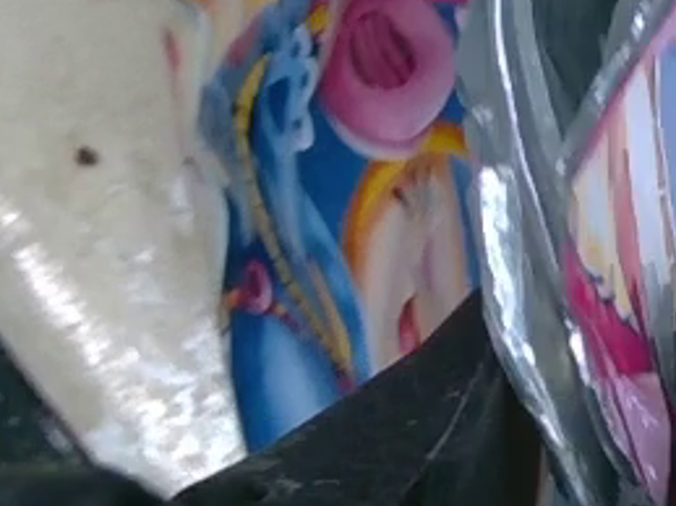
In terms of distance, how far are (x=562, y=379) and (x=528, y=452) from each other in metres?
0.017

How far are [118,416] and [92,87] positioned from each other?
0.110m

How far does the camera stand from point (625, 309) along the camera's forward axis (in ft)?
0.385

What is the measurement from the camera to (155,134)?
397 millimetres

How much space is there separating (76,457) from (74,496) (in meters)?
0.388

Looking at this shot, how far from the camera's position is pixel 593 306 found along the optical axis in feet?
0.373

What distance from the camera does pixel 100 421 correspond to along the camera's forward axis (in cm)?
41.3

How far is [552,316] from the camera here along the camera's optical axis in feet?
0.363

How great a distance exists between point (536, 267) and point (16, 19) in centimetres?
31.4

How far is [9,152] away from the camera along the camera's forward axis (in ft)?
1.306

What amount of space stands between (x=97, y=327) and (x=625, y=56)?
314mm

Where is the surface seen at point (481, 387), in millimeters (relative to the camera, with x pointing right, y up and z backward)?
(13, -12, -103)

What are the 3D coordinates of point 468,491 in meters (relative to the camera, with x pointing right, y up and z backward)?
(0.010, -0.018, -0.089)

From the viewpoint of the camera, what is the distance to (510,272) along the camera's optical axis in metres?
0.109

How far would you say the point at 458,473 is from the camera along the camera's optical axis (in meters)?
0.086

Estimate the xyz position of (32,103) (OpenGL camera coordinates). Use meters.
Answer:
(-0.094, 0.049, -0.395)

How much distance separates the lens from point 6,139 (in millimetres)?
398
